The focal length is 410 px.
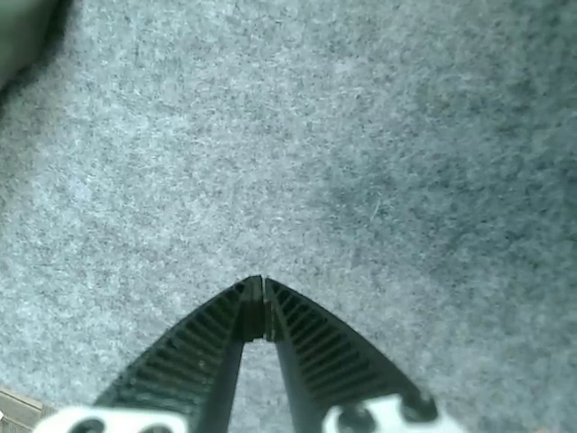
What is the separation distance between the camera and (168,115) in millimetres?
159

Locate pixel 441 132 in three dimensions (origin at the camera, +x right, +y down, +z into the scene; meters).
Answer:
(0.053, -0.029, 0.140)

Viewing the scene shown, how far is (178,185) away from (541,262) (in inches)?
5.38

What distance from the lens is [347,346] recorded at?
0.316ft

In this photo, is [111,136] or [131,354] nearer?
[111,136]

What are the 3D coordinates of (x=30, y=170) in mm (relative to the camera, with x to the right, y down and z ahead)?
(-111, -20, 177)

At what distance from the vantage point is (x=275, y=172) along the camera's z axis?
6.10 inches

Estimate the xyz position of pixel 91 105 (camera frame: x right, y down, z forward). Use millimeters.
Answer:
(-78, -45, 164)

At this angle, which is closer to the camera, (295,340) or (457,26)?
(295,340)

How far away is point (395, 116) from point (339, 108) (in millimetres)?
20

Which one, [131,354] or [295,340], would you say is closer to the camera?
[295,340]

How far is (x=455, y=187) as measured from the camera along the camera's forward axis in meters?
0.143

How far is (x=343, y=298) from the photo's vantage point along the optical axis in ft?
0.525

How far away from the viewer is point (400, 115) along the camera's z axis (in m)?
0.141

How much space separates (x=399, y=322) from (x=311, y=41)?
0.109m

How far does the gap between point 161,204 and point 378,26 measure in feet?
0.345

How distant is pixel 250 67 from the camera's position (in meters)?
0.148

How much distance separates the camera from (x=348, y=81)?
14.2cm

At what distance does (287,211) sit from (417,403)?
0.301ft

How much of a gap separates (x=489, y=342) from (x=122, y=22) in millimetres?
182

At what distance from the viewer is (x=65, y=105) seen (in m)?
0.167

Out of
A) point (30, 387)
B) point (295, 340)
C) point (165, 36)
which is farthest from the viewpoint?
point (30, 387)

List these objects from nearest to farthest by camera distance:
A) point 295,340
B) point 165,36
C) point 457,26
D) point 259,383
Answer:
point 295,340 → point 457,26 → point 165,36 → point 259,383
